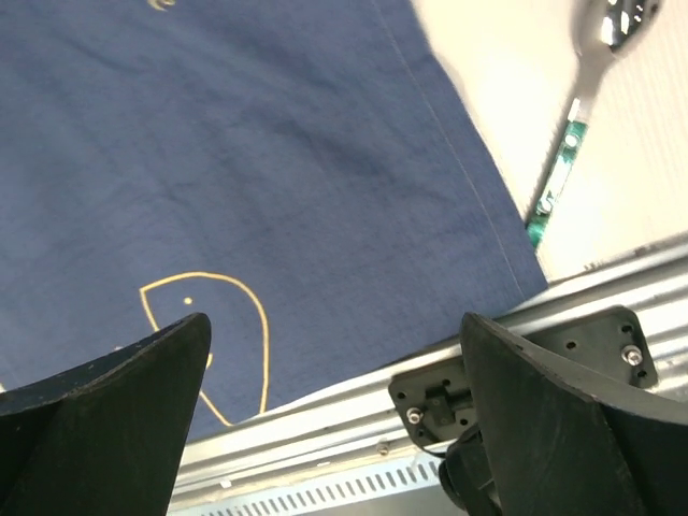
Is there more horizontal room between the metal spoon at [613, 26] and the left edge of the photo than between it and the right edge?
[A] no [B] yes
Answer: [B]
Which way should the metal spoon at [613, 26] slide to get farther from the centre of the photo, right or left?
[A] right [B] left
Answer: [A]
